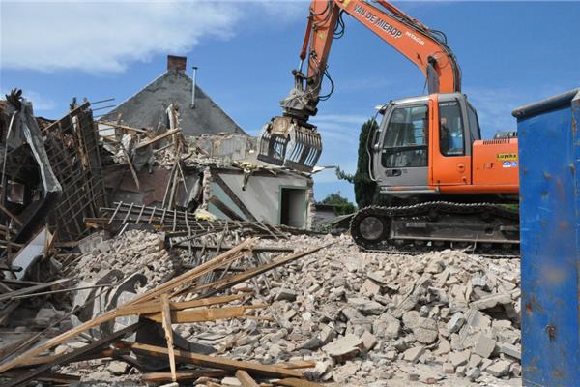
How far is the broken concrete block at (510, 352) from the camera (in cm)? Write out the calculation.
Edges: (496, 345), (521, 354)
True size ~ 26.3 cm
Size in the image = sqrt((521 - 496)**2 + (354 - 345)**2) = 27 px
Focal length ~ 520 px
Depth = focal length * true size / size in the image = 520 * 26.3 / 27 = 506.5 cm
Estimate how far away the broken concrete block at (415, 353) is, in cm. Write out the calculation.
Edges: (402, 357), (425, 350)
True size ~ 25.3 cm
Size in the image = sqrt((425 - 402)**2 + (357 - 350)**2) = 24 px
Depth = focal length * true size / size in the image = 520 * 25.3 / 24 = 548.2 cm
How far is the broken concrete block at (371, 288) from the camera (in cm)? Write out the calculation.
Edges: (362, 284), (378, 292)
True size ~ 24.2 cm
Size in the image = sqrt((378 - 362)**2 + (292 - 284)**2) = 18 px
Depth = focal length * true size / size in the image = 520 * 24.2 / 18 = 699.1 cm
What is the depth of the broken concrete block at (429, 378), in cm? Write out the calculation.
Edges: (419, 377), (440, 377)
True size ~ 20.1 cm
Size in the image = 440 - 419 = 21 px
Depth = focal length * true size / size in the image = 520 * 20.1 / 21 = 497.7 cm
